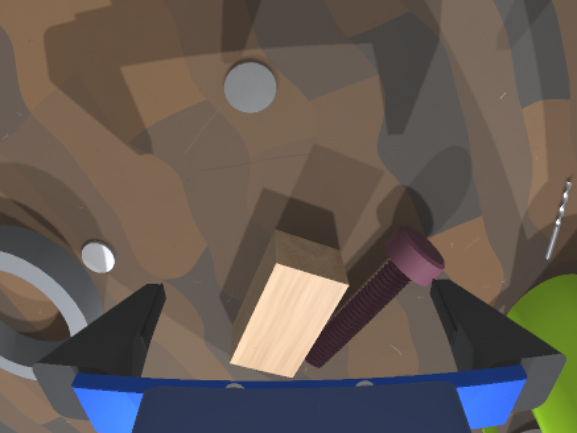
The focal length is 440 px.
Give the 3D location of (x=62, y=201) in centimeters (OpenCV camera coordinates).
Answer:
(-11.6, -0.9, 20.5)

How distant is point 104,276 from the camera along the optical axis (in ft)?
0.748

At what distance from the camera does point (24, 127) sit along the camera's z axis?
0.604ft

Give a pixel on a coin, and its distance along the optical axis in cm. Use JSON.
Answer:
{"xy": [250, 87], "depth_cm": 18.2}

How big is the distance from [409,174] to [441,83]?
4.7 cm

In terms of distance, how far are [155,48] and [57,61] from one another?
4.7cm

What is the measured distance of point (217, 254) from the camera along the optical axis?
22.4 centimetres

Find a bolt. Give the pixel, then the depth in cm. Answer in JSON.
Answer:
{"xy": [379, 291], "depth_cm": 21.4}

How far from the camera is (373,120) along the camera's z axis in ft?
0.633

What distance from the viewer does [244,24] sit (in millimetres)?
170

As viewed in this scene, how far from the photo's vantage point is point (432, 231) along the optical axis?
8.78 inches

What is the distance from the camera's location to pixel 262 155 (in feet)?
0.653

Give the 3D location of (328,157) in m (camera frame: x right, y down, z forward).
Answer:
(0.018, -0.027, 0.201)

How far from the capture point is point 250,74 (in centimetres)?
17.9

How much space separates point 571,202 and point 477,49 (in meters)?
0.111

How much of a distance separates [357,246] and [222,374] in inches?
4.93

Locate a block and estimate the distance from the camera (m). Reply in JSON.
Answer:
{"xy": [287, 304], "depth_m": 0.204}
